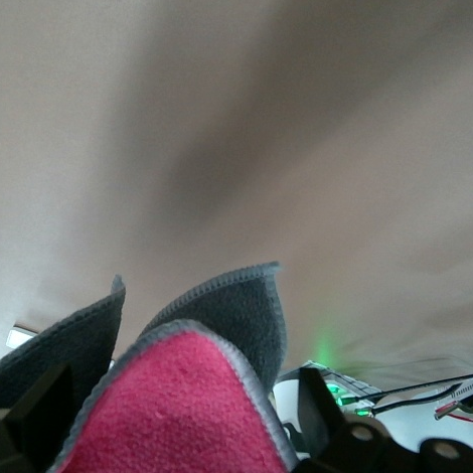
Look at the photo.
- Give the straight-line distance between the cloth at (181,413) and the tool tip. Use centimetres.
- 1.7 cm
